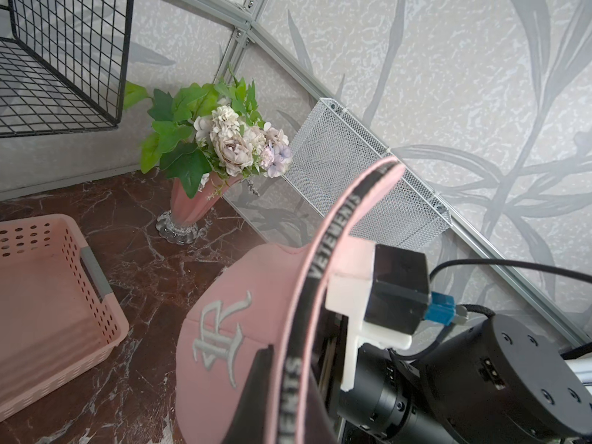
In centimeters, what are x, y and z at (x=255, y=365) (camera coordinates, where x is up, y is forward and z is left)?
(-4.4, 8.1, 1.3)

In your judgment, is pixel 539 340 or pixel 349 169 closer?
pixel 539 340

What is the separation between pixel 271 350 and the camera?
83 millimetres

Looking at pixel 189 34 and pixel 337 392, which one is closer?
pixel 337 392

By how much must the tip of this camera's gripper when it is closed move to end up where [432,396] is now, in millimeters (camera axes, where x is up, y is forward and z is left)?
(-53, 68, -92)

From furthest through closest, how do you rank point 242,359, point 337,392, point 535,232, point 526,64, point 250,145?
point 535,232 → point 526,64 → point 250,145 → point 337,392 → point 242,359

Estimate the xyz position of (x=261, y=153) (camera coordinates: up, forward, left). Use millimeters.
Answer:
(110, 425, 61)

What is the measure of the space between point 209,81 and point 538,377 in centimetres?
75.6

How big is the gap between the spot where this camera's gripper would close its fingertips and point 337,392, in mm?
92

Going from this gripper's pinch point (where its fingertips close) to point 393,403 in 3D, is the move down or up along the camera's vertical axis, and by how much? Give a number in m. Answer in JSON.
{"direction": "down", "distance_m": 0.067}

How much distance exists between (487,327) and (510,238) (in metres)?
0.540

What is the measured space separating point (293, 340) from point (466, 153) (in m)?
0.621

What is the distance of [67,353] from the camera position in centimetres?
32.5

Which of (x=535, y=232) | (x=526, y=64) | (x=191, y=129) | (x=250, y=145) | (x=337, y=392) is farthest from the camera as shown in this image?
(x=535, y=232)

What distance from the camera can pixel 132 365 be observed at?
36.7 centimetres

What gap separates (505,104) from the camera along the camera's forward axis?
50.0 centimetres

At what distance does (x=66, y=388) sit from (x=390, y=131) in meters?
0.710

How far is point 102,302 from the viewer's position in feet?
1.097

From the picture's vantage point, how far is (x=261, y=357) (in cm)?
8.3

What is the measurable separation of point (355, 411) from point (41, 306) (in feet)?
1.445

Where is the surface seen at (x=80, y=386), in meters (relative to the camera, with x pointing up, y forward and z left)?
(-0.208, 0.319, 0.292)

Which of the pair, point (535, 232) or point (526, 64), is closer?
point (526, 64)

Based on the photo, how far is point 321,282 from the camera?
2.65 inches

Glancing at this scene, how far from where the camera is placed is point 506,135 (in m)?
0.514

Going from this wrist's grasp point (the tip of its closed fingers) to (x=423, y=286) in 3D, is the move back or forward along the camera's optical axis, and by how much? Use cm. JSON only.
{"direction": "forward", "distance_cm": 2.3}

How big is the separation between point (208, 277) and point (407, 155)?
1.704ft

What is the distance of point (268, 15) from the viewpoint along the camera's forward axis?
0.595 m
